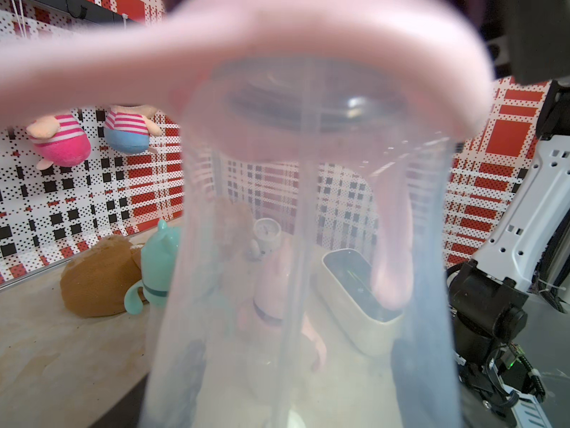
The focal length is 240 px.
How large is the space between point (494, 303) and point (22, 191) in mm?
811

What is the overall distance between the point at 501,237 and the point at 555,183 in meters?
0.08

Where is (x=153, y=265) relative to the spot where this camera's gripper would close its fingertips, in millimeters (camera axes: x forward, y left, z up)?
(172, 147, -2)

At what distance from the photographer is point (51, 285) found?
0.46 m

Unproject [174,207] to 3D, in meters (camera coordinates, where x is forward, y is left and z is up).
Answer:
(0.821, 0.367, 0.021)

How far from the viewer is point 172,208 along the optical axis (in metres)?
0.81

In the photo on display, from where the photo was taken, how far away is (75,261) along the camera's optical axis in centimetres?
38.8

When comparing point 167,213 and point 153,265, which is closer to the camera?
point 153,265

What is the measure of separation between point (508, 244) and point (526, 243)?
0.057 ft

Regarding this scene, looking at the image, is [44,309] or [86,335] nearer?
[86,335]

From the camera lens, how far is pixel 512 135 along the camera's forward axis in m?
0.52

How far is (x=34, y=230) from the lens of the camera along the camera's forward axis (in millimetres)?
517

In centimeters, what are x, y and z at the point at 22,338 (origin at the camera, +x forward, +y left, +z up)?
(35.9, 37.1, -16.4)

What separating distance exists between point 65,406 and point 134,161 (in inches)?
21.12

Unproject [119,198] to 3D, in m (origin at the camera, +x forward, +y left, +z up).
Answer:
(0.660, 0.439, 0.038)

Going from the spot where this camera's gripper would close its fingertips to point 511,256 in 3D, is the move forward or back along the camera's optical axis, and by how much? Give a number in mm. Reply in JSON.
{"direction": "forward", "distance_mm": 201}

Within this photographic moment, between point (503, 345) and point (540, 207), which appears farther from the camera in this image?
point (503, 345)

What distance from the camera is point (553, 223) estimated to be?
0.28 metres

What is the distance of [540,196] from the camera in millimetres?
283

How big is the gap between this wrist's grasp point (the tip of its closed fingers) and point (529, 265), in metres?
0.36

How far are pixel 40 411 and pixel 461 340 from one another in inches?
21.13

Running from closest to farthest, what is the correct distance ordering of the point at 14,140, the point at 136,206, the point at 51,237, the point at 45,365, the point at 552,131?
the point at 552,131
the point at 45,365
the point at 14,140
the point at 51,237
the point at 136,206

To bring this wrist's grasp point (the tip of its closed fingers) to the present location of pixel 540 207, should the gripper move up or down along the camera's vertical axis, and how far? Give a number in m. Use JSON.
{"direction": "up", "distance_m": 0.058}

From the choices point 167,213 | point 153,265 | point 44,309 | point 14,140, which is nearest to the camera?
point 153,265

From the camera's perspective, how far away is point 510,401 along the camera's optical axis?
305 mm

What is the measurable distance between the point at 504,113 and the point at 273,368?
2.336 ft

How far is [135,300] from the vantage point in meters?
0.34
